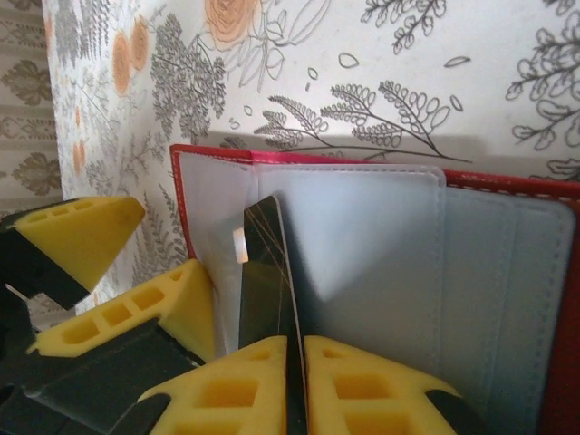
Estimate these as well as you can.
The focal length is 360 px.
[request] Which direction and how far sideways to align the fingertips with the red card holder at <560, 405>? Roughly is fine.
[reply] Something like 4 centimetres right.
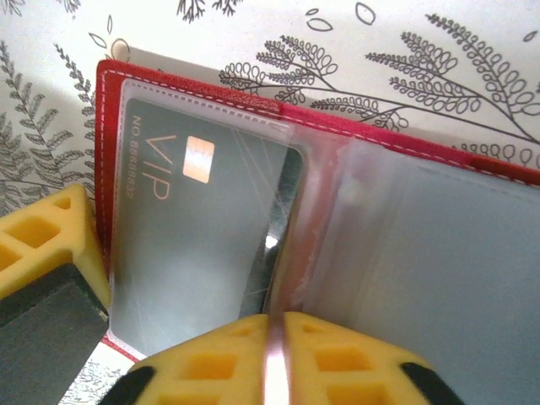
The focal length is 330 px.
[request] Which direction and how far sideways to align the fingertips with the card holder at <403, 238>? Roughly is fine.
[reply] Something like 3 centimetres right.
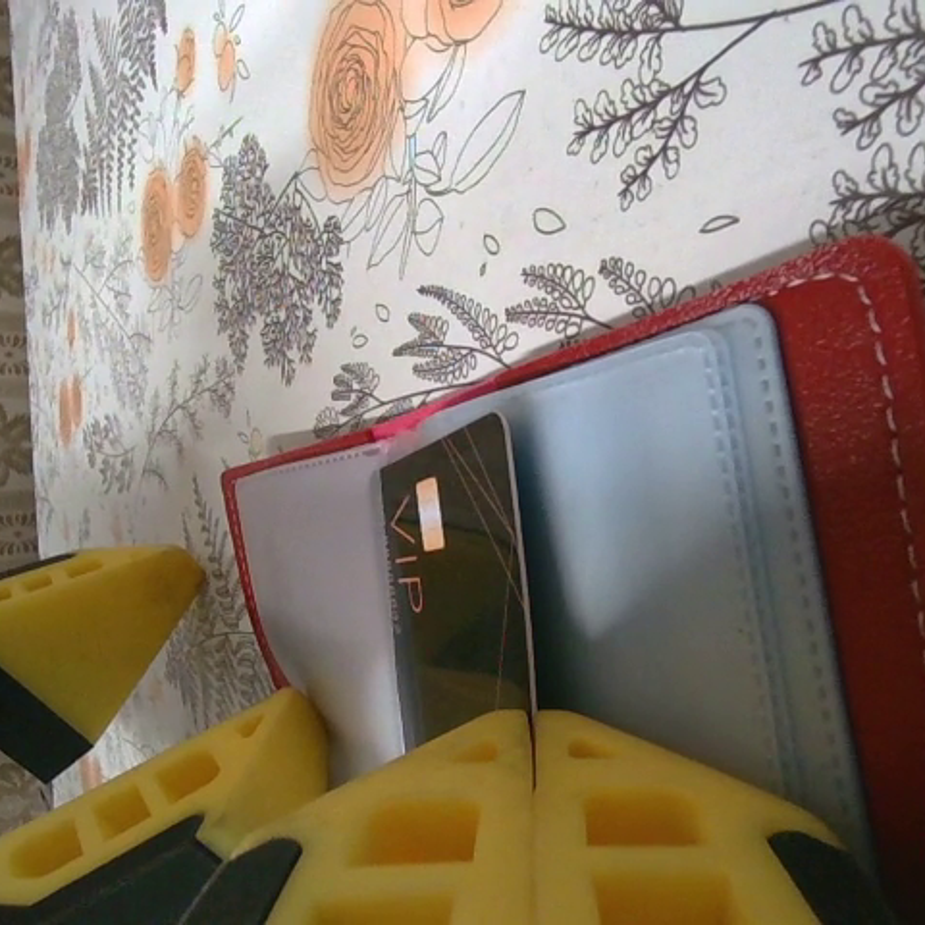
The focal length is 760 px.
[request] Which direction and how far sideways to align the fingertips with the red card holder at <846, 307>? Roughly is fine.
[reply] Something like 3 centimetres right.
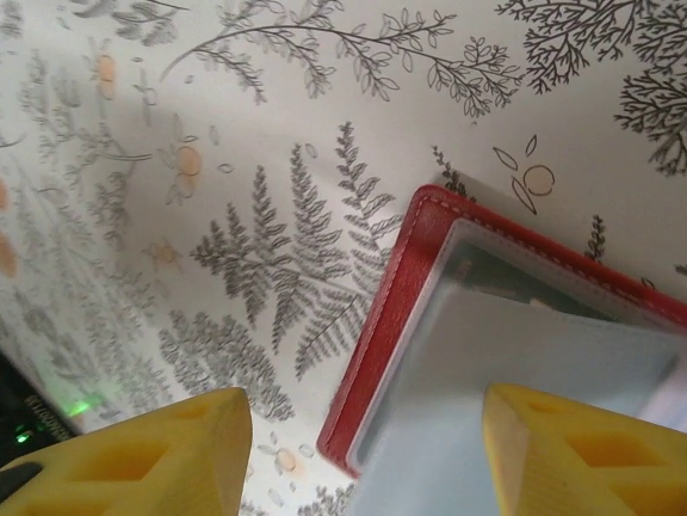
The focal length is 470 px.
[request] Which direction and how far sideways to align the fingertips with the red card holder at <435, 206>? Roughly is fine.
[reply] Something like 2 centimetres right.
